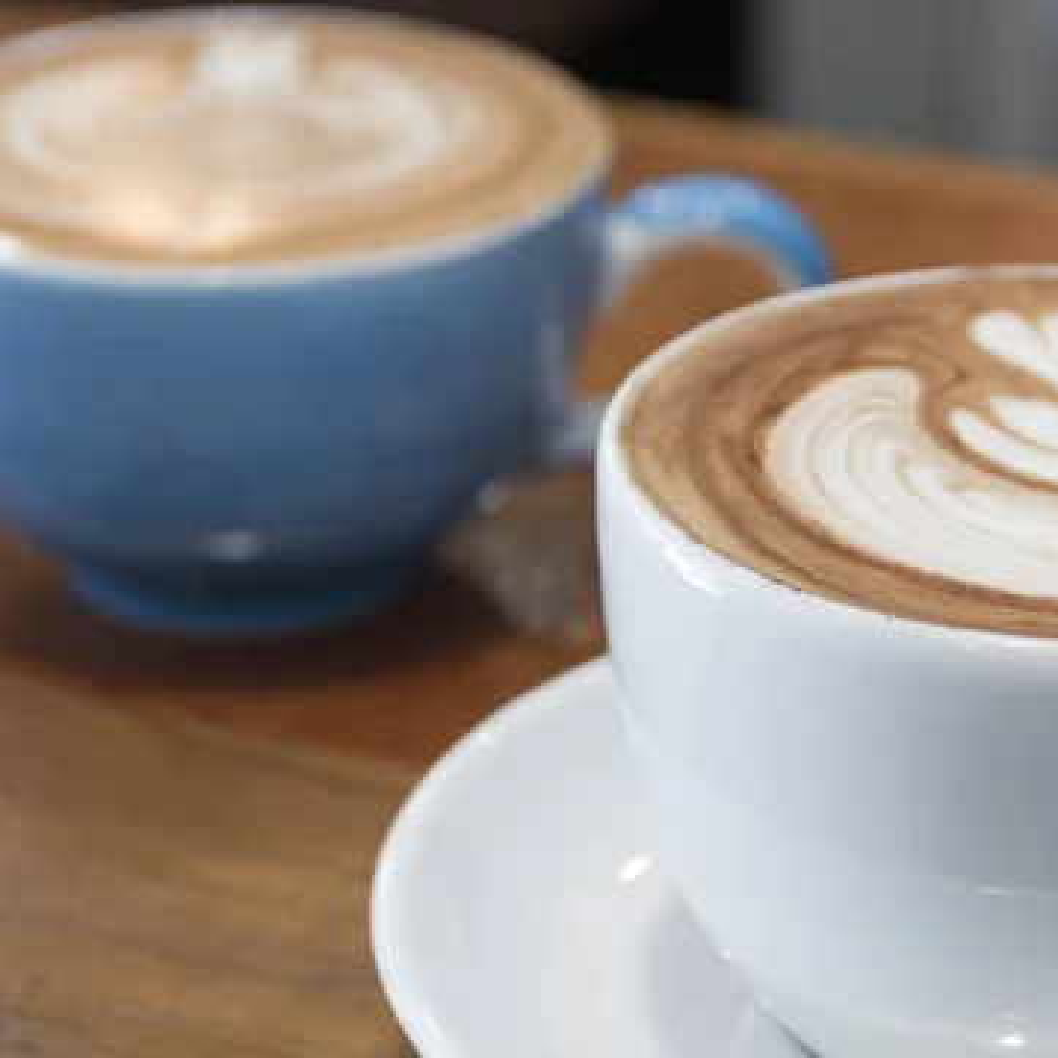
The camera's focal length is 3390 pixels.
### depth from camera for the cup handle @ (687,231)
In camera coordinates, the cup handle @ (687,231) has a depth of 18.9 inches.

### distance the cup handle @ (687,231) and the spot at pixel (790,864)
The vector from the cup handle @ (687,231) to the spot at pixel (790,864) has a length of 6.2 inches.

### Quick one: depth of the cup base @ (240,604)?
Looking through the camera, the cup base @ (240,604) is about 18.3 inches away.

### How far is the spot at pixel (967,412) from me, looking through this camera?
In this image, the depth of the spot at pixel (967,412) is roughly 14.7 inches.

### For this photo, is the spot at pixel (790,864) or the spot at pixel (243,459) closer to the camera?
Of the spot at pixel (790,864) and the spot at pixel (243,459), the lower depth value goes to the spot at pixel (790,864).

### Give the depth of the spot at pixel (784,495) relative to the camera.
From the viewpoint of this photo, the spot at pixel (784,495) is 14.0 inches away.

